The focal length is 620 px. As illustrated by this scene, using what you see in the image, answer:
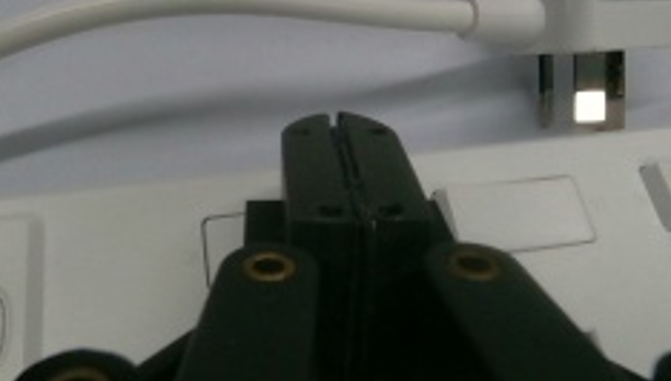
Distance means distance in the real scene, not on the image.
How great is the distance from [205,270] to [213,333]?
2.05 inches

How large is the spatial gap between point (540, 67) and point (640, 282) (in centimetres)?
5.8

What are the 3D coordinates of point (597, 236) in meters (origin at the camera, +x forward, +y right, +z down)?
(0.126, 0.050, 0.008)

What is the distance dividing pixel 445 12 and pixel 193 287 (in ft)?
0.257

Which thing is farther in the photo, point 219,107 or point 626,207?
point 219,107

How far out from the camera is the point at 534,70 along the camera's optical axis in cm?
17.1

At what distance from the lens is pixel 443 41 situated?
0.560 ft

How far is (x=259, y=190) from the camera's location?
11.5cm

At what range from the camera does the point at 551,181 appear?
0.128 meters

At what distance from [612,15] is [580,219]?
46mm

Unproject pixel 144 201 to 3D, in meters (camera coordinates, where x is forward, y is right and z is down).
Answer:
(0.115, -0.036, 0.002)

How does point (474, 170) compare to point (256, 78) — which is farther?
point (256, 78)

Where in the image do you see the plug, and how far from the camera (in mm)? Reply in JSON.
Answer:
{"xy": [595, 32], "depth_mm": 136}

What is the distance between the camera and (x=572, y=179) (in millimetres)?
129

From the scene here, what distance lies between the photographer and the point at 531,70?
0.170m

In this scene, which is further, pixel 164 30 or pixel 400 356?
pixel 164 30

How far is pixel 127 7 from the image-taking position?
0.373 feet

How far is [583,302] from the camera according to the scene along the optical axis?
120 mm
